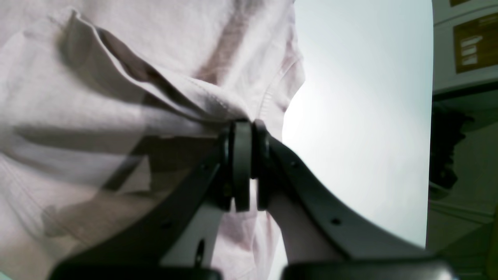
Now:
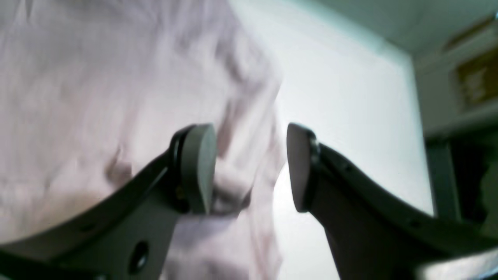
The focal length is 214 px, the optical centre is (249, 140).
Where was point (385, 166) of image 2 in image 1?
[396, 109]
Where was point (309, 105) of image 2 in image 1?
[330, 22]
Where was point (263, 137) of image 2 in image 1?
[277, 49]
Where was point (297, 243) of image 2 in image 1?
hidden
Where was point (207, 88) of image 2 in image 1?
out of view
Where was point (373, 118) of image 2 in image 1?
[392, 55]
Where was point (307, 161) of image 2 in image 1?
on the gripper
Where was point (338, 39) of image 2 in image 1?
out of view
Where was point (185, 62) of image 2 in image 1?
out of view
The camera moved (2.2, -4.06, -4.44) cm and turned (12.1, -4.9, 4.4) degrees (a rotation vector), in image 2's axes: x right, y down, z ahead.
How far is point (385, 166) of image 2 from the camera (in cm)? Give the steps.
Match in image 1: (396, 109)
Lens distortion: small
Corrected for the turn = (396, 109) rotated by (-12.1, 4.9, -4.4) degrees = (421, 141)
Parallax in x = 421 - 385 = 36 px
Pixels from centre = 421 - 249 = 172 px
Depth = (focal length * move right - pixels from centre * move ahead) / parallax = (214 * 2.2 - 172 * (-4.44)) / 36 = (470.8 - (-763.68)) / 36 = 1234.48 / 36 = 34.3 cm
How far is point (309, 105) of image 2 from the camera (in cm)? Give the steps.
Match in image 1: (330, 22)
Lens distortion: small
Corrected for the turn = (330, 22) rotated by (-12.1, 4.9, -4.4) degrees = (336, 67)
Parallax in y = 67 - 105 = -38 px
Pixels from centre = 67 - 140 = -73 px
Depth = (focal length * move down - pixels from centre * move ahead) / parallax = (214 * (-4.06) - (-73) * (-4.44)) / (-38) = (-868.84 - 324.12) / (-38) = -1192.96 / (-38) = 31.4 cm
